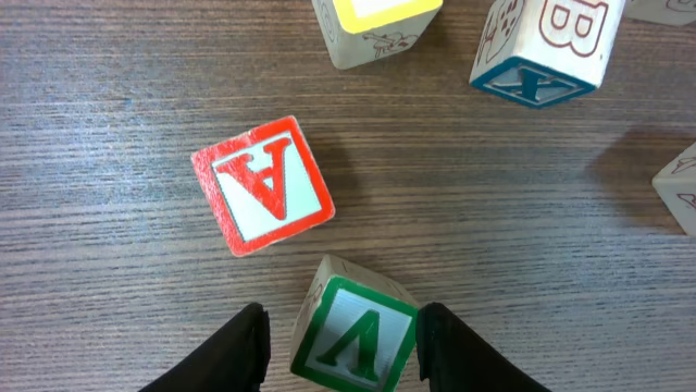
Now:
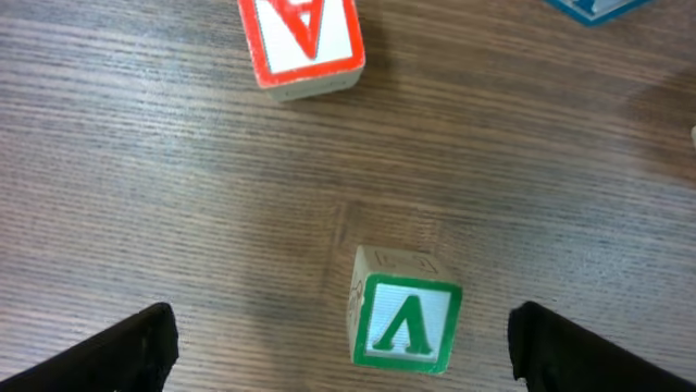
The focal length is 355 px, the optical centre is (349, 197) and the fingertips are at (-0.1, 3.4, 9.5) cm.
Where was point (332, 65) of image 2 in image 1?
[303, 222]
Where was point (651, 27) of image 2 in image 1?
[591, 98]
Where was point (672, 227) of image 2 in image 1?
[660, 274]
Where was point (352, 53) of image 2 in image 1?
[321, 206]
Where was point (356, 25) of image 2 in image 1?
[319, 179]
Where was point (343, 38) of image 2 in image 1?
[309, 194]
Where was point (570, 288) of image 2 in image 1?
[580, 356]
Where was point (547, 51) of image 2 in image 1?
[503, 138]
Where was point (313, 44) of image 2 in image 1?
[281, 205]
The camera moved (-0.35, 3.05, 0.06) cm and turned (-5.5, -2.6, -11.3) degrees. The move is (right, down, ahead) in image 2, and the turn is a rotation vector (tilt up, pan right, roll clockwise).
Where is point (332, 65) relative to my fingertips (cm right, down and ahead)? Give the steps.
In image 1: (303, 222)
Lens distortion: small
Corrected for the turn = (303, 222) rotated by (5.5, 2.6, 11.3) degrees = (319, 180)
Disparity in y = 180 − 65 = 115 px
Pixels from centre = 180 − 197 = -17 px
Depth = (focal length × move down − pixels from centre × move ahead) ÷ disparity = (355 × 3.05 − (-17) × 0.06) ÷ 115 = (1082.75 − (-1.02)) ÷ 115 = 1083.77 ÷ 115 = 9.4 cm
Right of the camera = (x − centre x) × depth ÷ focal length = (332 − 349) × 9.4 ÷ 355 = -0.5 cm
Down from the camera = (y − centre y) × depth ÷ focal length = (65 − 197) × 9.4 ÷ 355 = -3.5 cm
From the fingertips = (right, down, depth) − fingertips = (-0.5, -3.5, 9.4) − (-0.1, 3.4, 9.5) = (-0.4, -6.9, -0.1) cm
Is that point where the fingertips would close? no
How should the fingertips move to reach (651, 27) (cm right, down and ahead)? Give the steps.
In image 1: (591, 98)
Lens distortion: small
Corrected for the turn = (591, 98) rotated by (5.5, 2.6, 11.3) degrees = (641, 111)
Disparity in y = 111 − 27 = 84 px
Pixels from centre = 111 − 197 = -86 px
Depth = (focal length × move down − pixels from centre × move ahead) ÷ disparity = (355 × 3.05 − (-86) × 0.06) ÷ 84 = (1082.75 − (-5.16)) ÷ 84 = 1087.91 ÷ 84 = 13.0 cm
Right of the camera ≈ 11.3 cm
Down from the camera ≈ -6.3 cm
From the fingertips = (right, down, depth) − fingertips = (11.3, -6.3, 13.0) − (-0.1, 3.4, 9.5) = (11.4, -9.7, 3.5) cm
Is that point where the fingertips would close? no
